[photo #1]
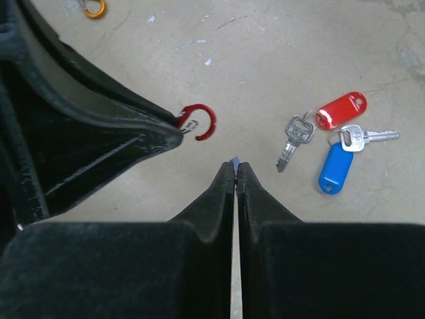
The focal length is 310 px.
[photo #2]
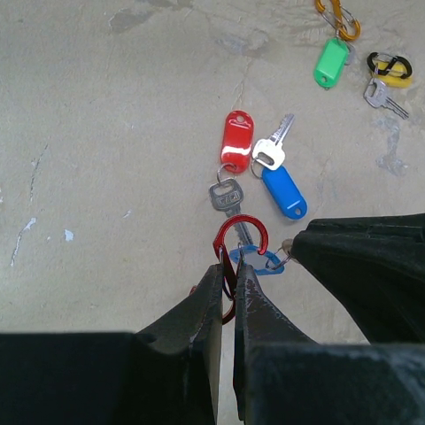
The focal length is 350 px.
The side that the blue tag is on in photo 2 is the right.
